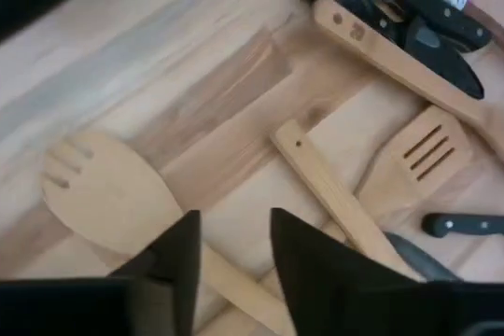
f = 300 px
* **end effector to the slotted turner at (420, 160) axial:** 15.1 cm
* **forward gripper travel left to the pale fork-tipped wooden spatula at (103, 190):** 8.0 cm
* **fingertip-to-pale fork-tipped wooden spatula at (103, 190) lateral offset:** 8.0 cm to the left
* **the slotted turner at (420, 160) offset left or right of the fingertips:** 17.0 cm to the right
